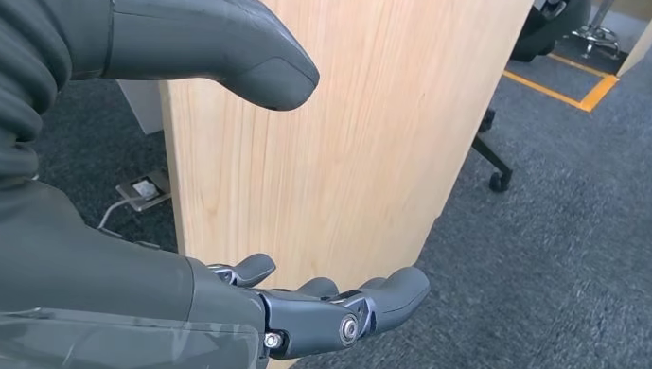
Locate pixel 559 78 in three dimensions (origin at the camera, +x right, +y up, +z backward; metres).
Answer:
(1.228, 0.561, -2.139)

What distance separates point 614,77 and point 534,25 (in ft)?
5.765

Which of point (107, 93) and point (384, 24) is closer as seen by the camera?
point (384, 24)

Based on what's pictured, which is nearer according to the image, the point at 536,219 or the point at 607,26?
the point at 536,219

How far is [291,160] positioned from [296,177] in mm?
28

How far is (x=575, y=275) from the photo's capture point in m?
1.064

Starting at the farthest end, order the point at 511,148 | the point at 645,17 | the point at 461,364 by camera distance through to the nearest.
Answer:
the point at 645,17
the point at 511,148
the point at 461,364

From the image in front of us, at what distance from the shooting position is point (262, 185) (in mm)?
388

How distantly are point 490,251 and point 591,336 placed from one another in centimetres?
27.9

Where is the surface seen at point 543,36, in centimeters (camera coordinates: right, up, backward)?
(51.3, 35.0, -95.6)

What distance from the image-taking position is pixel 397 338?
836mm

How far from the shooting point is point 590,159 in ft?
5.068

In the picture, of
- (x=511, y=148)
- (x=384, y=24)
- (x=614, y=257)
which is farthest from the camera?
(x=511, y=148)

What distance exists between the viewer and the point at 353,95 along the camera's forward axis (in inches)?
16.26

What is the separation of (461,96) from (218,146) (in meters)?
0.432

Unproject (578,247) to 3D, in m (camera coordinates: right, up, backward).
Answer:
(0.707, -0.176, -1.152)

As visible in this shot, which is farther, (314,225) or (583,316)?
(583,316)

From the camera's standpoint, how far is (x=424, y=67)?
0.489 m

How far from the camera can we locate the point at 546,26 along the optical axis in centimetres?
94.2

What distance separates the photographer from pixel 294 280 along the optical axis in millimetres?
558

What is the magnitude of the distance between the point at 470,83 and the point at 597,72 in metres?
2.199

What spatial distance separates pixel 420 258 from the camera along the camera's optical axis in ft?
3.328

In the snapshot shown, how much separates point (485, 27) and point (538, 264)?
29.50 inches
